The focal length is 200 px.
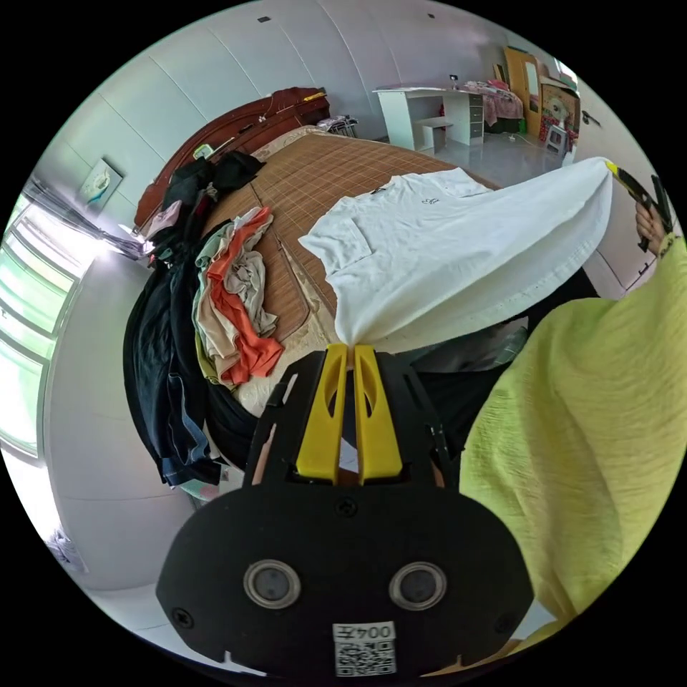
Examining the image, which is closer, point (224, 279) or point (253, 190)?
point (224, 279)

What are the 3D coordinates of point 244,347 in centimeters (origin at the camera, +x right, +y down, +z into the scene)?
(-26.4, -0.7, 48.0)

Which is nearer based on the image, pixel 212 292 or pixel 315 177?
pixel 212 292

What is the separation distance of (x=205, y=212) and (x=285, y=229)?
3.352 ft

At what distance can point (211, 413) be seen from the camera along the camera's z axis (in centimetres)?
45.3

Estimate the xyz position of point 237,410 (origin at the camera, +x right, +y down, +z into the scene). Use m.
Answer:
(-0.270, 0.148, 0.442)

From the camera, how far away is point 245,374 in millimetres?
480

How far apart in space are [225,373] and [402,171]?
37.62 inches

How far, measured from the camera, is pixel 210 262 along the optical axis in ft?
1.738

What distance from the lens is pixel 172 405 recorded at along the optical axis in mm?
429

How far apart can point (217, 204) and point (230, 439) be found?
165.4cm

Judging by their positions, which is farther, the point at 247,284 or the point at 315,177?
the point at 315,177

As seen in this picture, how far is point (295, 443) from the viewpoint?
0.068 meters

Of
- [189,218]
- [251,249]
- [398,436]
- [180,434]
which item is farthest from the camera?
[189,218]

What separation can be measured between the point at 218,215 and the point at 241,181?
1.110 ft

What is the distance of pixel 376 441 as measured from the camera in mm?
70

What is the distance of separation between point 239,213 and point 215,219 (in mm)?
309

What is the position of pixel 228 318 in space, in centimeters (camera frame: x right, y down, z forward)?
(-33.7, -9.1, 51.3)

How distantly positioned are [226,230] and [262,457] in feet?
2.838

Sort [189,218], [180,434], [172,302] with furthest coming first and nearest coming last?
[189,218], [172,302], [180,434]

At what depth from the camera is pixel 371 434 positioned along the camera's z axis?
7.3 centimetres

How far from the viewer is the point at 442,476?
0.058m

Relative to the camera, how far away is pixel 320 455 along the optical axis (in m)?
0.064
